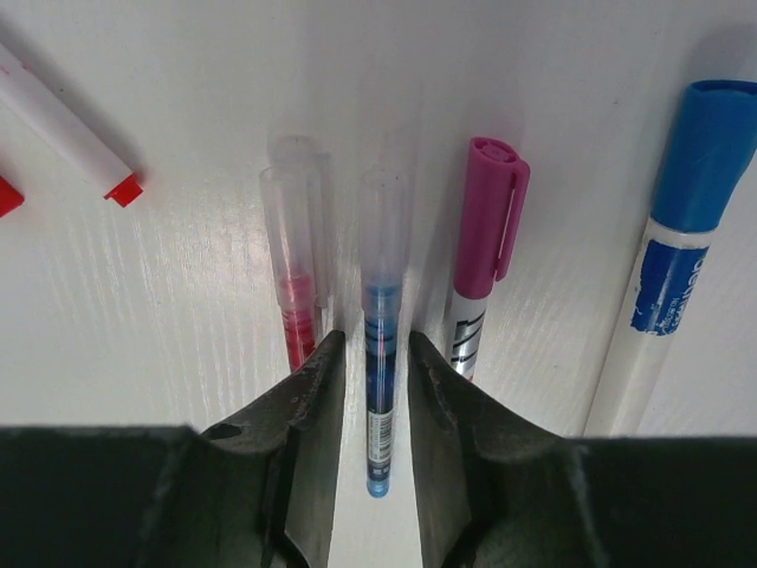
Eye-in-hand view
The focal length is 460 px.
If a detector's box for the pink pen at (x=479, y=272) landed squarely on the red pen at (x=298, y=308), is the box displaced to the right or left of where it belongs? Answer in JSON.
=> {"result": "left"}
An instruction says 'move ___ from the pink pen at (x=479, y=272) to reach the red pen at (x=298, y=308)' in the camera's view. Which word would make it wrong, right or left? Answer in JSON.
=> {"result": "right"}
